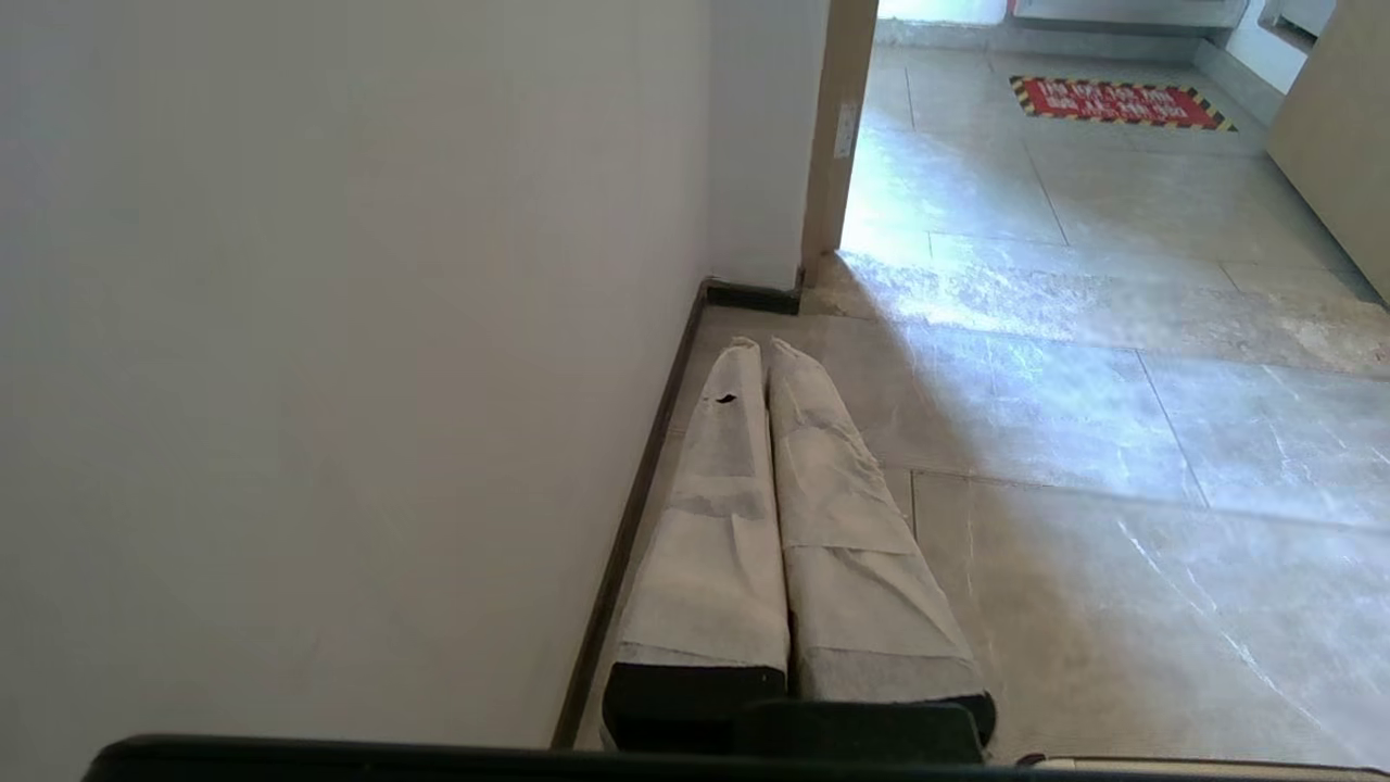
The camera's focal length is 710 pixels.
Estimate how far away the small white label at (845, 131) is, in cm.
122.6
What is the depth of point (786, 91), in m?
1.072
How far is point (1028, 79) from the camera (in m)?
2.397
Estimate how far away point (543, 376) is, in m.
0.535
